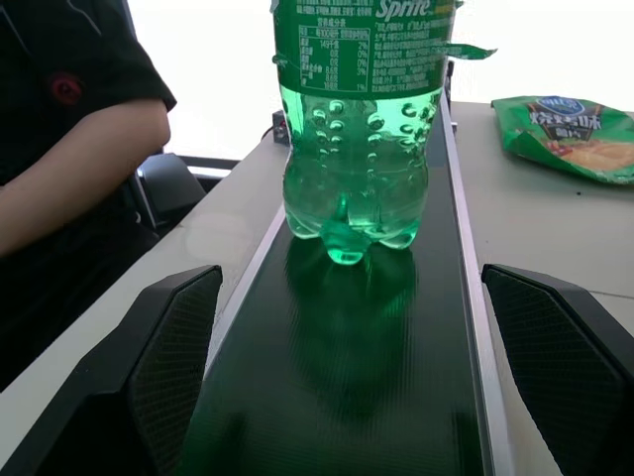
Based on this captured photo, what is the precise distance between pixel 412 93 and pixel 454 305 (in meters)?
0.078

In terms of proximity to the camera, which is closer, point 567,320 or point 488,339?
point 567,320

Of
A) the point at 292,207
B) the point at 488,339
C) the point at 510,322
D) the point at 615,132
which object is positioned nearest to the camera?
the point at 510,322

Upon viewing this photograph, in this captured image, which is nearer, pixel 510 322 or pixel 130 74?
pixel 510 322

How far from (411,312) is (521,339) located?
2.29 inches

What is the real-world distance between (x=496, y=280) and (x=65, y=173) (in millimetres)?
459

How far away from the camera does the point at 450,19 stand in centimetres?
13.1

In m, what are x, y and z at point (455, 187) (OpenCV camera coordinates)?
(0.076, -0.028, 0.213)

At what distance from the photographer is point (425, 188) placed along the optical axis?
0.173 m

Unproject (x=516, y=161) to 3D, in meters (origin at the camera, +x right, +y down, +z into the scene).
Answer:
(0.198, -0.077, 0.384)

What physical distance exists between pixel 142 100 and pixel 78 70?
7.1 cm

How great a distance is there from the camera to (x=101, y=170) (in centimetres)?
44.5

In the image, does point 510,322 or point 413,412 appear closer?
point 510,322

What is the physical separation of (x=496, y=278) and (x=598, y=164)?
1.101 ft

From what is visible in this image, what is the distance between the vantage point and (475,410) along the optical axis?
110 mm

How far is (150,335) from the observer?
6.5 cm

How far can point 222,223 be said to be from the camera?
30.6 centimetres

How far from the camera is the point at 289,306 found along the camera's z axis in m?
0.148

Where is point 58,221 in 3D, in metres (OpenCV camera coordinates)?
(-0.284, -0.019, 0.429)

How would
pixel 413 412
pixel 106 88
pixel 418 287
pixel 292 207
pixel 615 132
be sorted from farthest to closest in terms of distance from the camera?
1. pixel 106 88
2. pixel 615 132
3. pixel 292 207
4. pixel 418 287
5. pixel 413 412

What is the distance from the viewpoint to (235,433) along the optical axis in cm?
10.5

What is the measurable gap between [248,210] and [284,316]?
190 millimetres

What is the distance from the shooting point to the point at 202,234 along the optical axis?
0.970 feet
